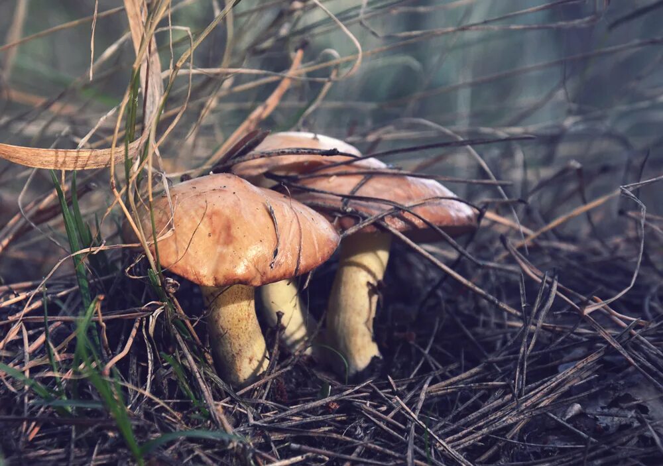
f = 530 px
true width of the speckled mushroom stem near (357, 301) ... 0.02 m
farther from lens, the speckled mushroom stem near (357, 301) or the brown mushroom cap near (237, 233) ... The speckled mushroom stem
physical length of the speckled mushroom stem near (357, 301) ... 0.06 m
